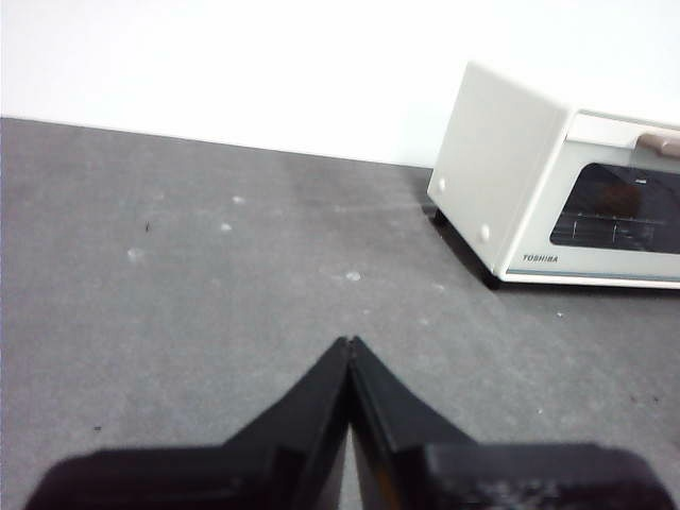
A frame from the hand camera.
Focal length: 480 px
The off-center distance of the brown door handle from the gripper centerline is 26.8 centimeters to the right.
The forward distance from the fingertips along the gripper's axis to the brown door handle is 31.7 centimeters.
